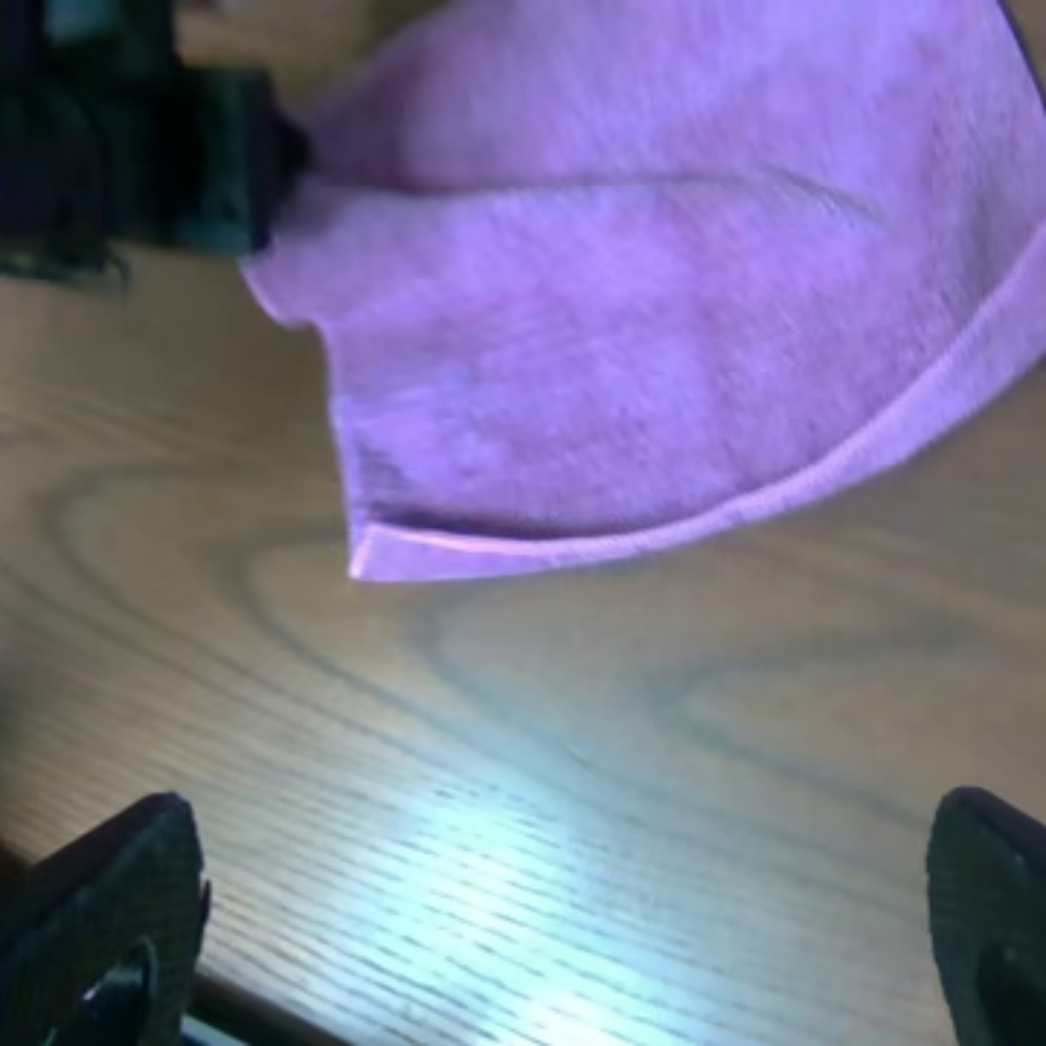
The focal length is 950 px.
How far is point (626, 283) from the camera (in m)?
0.36
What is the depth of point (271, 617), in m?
0.39
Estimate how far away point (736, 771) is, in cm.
32.0
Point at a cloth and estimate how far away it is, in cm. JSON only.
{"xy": [698, 233], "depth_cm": 35.2}
